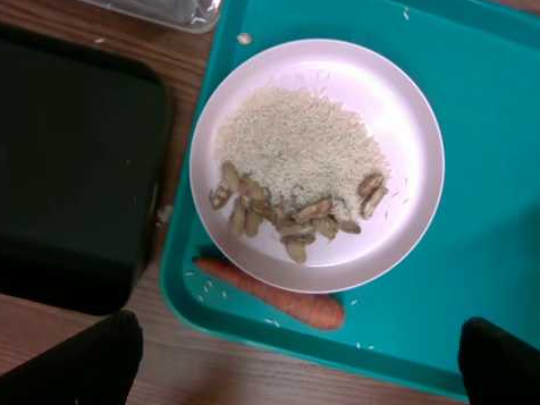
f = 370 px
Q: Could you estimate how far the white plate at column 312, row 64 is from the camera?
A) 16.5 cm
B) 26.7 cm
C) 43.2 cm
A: B)
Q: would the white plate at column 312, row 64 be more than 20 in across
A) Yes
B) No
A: B)
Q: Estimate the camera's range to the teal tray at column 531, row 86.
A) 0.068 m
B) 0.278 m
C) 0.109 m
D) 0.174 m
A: B)
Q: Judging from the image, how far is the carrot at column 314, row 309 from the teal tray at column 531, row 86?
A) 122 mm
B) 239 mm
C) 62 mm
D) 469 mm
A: B)
